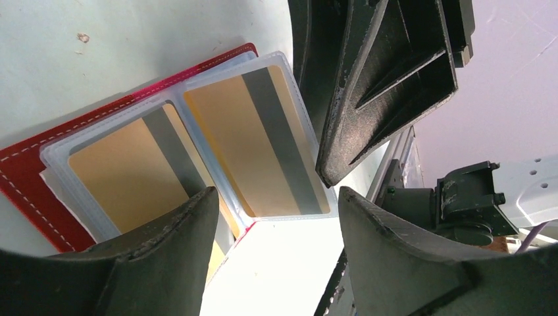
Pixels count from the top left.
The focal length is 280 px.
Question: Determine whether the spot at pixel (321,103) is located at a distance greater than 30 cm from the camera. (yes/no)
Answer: no

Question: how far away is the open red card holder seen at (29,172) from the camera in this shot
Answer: 9.4 cm

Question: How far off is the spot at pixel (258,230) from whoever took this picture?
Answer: 19.7 cm

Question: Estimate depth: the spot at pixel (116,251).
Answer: 6.8 cm

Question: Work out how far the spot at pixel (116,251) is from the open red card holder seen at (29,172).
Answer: 5.4 cm

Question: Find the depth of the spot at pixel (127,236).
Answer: 8.5 cm

